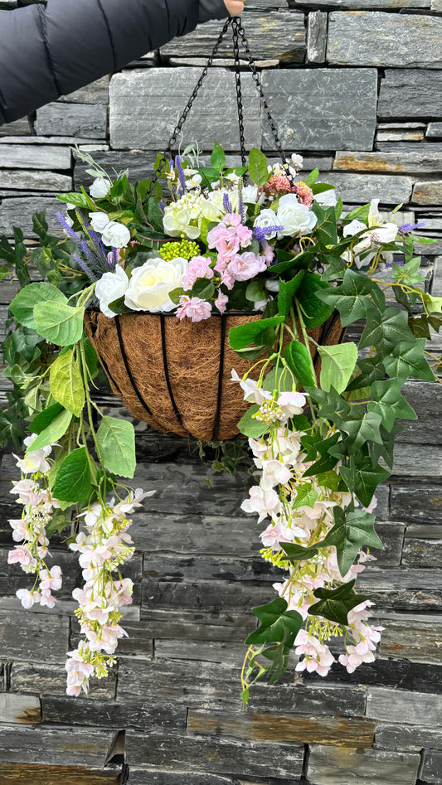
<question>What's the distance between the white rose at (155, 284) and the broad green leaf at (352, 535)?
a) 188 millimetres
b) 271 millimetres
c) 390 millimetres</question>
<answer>c</answer>
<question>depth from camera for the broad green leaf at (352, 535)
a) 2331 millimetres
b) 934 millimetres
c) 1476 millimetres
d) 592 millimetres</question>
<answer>b</answer>
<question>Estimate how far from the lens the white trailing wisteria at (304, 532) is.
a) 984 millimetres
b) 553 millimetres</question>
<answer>a</answer>
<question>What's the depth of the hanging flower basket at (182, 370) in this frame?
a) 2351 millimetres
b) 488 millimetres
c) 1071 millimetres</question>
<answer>c</answer>
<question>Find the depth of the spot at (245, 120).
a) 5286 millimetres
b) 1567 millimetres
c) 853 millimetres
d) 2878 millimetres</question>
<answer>b</answer>
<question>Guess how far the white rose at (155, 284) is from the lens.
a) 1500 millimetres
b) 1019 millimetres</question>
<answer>b</answer>
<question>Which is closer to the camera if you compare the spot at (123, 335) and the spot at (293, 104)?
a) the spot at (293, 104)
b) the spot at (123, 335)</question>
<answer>b</answer>
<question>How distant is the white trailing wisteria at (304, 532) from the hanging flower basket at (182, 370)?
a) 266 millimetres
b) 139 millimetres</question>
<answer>a</answer>
